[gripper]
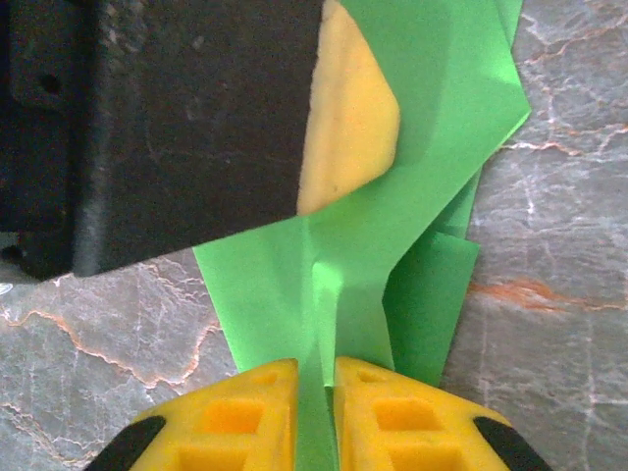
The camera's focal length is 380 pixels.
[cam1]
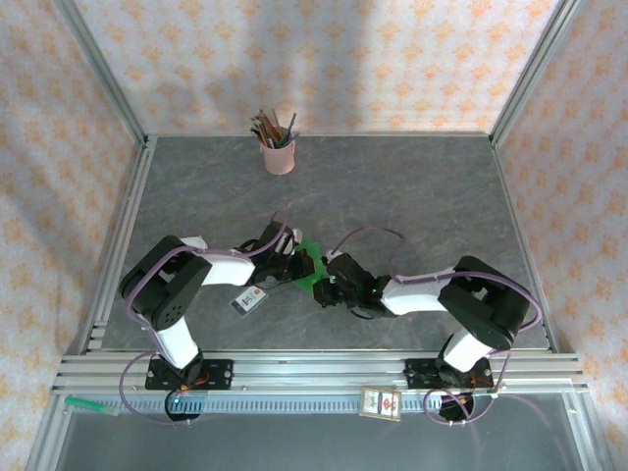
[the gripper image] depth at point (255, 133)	6.1cm
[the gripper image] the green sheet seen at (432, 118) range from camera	9.2cm
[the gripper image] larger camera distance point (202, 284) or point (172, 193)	Point (202, 284)
